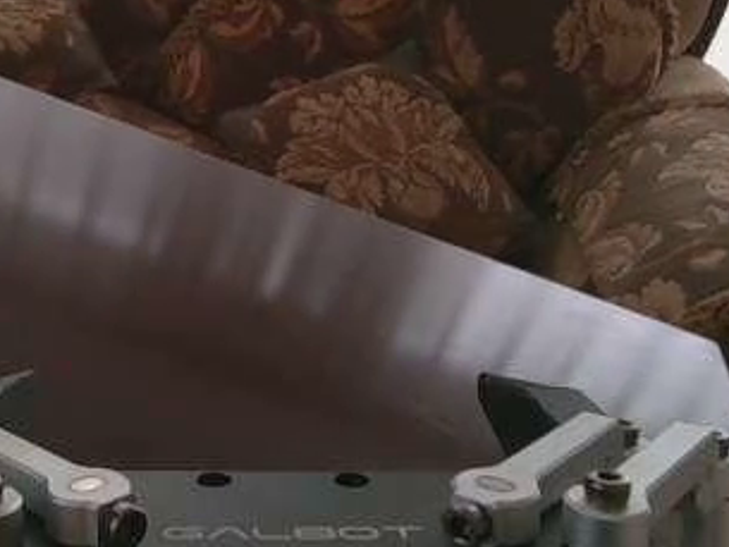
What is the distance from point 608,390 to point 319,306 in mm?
140

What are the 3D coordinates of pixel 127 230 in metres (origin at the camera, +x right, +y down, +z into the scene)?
(-0.110, -0.020, 0.427)

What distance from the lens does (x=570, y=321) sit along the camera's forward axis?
0.505 metres

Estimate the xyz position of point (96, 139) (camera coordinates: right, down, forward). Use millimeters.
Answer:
(-144, -72, 489)

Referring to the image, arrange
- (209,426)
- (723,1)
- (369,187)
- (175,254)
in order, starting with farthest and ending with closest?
(723,1), (369,187), (175,254), (209,426)

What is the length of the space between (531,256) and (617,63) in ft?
1.004

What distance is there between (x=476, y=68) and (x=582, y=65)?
0.144 meters

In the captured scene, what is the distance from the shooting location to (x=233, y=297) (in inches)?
16.29

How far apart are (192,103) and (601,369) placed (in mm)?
1041

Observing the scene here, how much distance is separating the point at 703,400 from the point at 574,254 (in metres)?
0.752

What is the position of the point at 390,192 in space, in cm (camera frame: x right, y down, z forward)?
(3.3, -10.9, 125.4)

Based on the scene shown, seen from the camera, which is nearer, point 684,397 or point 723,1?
point 684,397

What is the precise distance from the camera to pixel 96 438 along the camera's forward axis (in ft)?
1.032

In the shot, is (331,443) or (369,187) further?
(369,187)

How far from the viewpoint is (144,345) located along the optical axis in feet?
1.197

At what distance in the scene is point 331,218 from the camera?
504mm

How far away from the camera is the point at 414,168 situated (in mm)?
1268

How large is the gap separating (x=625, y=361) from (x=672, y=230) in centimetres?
63.7

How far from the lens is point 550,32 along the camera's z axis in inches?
53.46

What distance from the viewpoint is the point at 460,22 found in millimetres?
1370

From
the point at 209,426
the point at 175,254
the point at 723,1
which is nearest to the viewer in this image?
the point at 209,426

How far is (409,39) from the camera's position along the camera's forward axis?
4.539ft
